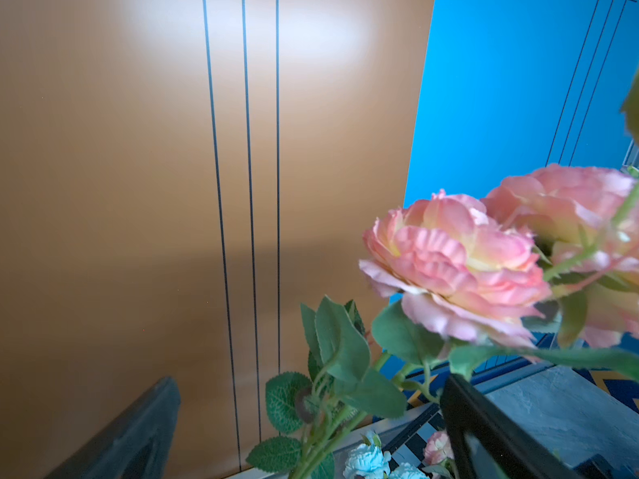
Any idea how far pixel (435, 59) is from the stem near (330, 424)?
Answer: 42.1cm
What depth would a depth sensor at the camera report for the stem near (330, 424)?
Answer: 14.7cm
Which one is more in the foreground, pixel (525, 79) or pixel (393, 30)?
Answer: Pixel (393, 30)
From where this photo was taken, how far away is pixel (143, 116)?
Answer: 26.9cm
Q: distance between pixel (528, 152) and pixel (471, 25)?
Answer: 24.5cm
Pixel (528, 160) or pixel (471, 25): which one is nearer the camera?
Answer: Pixel (471, 25)
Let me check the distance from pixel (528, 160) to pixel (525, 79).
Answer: 13.4cm
